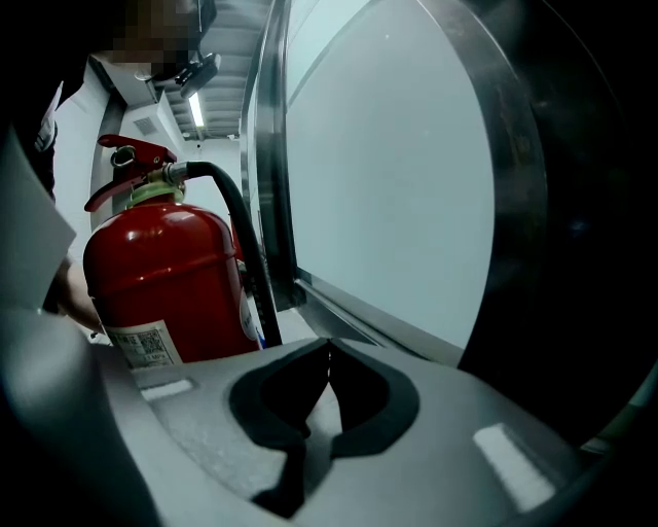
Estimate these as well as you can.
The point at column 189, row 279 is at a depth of 8 cm.
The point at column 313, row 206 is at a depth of 40 cm.
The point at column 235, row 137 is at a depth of 306 cm.
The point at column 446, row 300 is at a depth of 16 cm.
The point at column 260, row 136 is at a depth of 54 cm.
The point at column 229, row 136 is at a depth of 303 cm.
